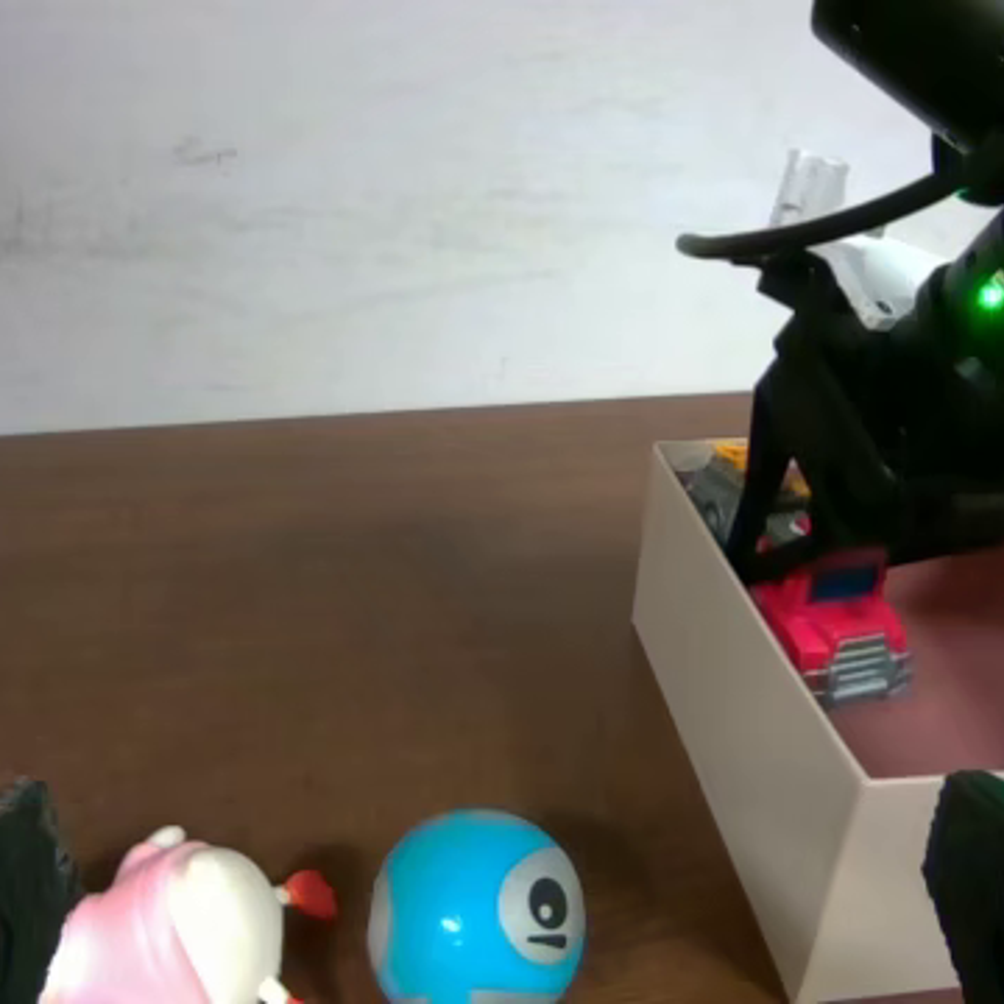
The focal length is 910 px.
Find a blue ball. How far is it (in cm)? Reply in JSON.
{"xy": [478, 910], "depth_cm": 22.5}
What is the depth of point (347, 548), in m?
0.473
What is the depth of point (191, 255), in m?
0.555
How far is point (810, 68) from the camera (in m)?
0.579
